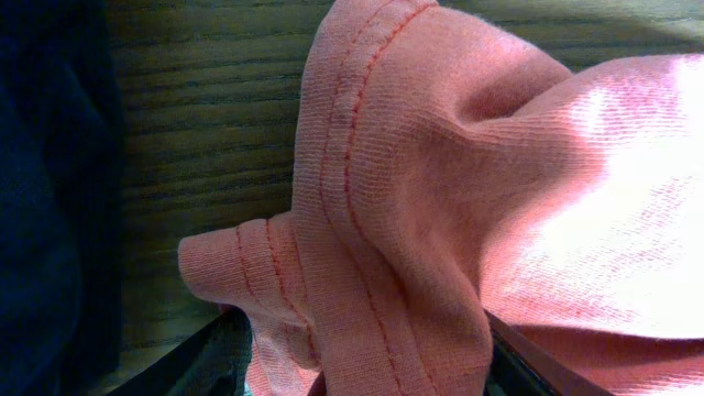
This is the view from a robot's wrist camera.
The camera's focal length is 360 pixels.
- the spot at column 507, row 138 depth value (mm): 80
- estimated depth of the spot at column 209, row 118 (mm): 88
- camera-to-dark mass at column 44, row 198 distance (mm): 58
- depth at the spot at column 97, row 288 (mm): 81
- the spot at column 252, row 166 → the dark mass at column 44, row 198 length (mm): 43
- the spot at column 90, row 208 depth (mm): 77
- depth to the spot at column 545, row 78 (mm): 89
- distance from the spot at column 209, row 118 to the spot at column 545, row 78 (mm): 84
